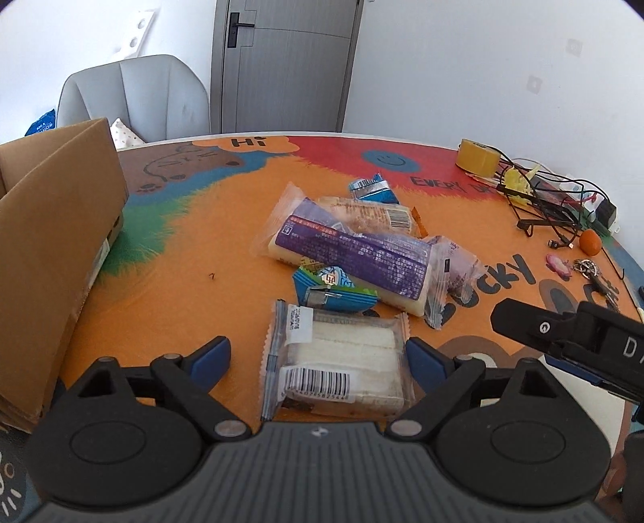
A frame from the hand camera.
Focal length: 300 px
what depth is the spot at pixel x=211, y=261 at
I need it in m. 0.197 m
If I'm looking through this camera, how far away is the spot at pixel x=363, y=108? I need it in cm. 148.3 cm
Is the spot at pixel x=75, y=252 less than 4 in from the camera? no
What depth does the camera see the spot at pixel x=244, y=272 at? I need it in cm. 19.3 cm
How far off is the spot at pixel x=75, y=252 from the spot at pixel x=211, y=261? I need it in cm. 9.4 cm
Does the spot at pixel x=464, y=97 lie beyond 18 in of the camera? yes
